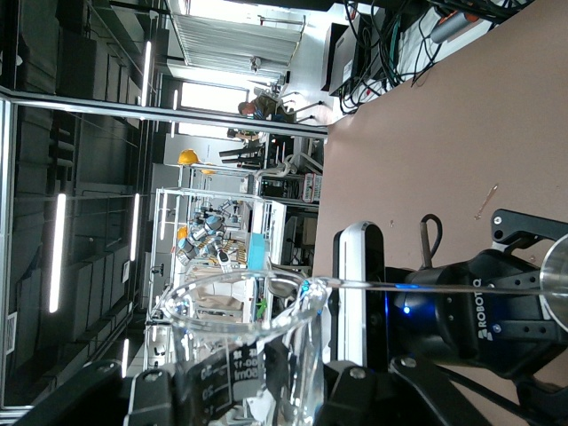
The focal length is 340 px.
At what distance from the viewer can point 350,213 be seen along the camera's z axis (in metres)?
1.029

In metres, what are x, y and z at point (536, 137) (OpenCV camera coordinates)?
(0.307, -0.095, 0.417)

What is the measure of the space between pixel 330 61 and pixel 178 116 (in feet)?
1.916

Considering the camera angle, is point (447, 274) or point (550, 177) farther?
point (550, 177)

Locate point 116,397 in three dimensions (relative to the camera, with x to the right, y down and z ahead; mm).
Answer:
(-49, 53, 99)

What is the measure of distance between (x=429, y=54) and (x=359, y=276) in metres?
0.631

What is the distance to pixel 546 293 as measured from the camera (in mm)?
166

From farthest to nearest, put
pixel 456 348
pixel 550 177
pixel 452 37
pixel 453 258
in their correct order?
pixel 452 37
pixel 453 258
pixel 550 177
pixel 456 348

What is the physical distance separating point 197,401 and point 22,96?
1489mm

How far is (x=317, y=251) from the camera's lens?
1.358 metres

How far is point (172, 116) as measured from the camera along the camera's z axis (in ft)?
4.081

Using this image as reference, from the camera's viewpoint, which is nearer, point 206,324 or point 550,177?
point 206,324

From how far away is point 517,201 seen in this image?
1.434 ft

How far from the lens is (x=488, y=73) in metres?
0.506

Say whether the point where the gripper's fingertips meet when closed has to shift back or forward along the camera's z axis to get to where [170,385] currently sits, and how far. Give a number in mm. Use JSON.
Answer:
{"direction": "back", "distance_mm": 67}

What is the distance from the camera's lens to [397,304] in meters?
0.206

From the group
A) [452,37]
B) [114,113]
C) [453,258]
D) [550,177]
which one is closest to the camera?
[550,177]

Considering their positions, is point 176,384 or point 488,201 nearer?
point 176,384

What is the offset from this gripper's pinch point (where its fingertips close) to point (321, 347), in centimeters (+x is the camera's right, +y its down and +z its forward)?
(2.2, -1.8, -5.5)

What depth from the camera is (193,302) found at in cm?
12.5

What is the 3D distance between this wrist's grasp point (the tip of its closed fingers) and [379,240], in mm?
109

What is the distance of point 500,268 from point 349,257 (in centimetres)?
8.8

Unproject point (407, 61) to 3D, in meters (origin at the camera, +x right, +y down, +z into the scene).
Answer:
(0.274, -0.344, 0.768)

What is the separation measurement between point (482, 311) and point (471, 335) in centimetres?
1.4

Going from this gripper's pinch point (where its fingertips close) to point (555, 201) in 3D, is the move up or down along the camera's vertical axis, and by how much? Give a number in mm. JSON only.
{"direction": "up", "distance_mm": 74}

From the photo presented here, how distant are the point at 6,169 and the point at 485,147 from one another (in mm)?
1425

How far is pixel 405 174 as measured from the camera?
72.8 centimetres
